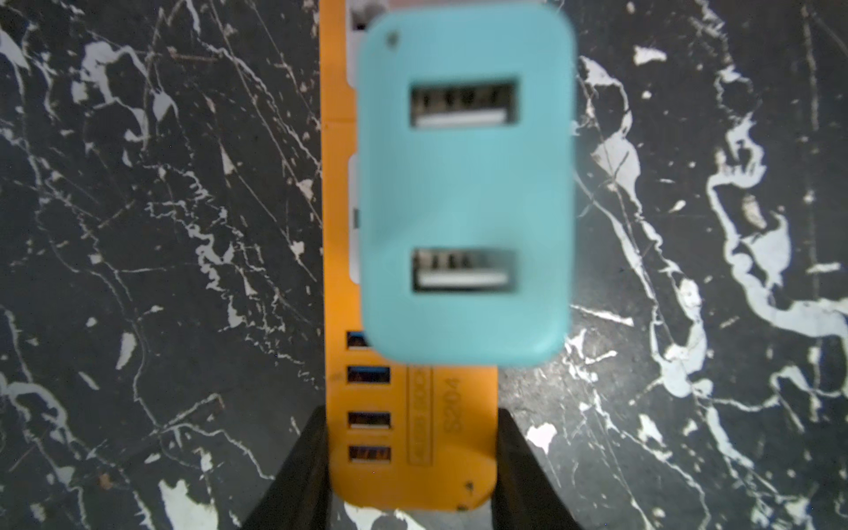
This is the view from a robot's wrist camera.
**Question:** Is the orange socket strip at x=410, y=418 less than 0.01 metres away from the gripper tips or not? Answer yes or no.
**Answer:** no

